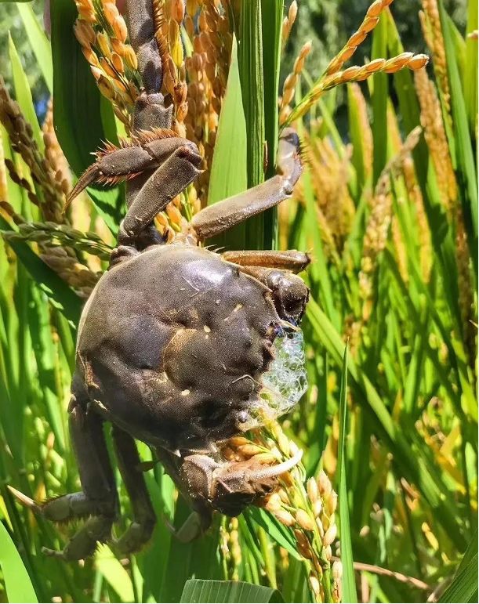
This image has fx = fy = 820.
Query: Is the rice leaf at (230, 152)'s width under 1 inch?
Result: Yes.
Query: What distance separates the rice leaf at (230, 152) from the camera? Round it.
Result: Approximately 11 inches.
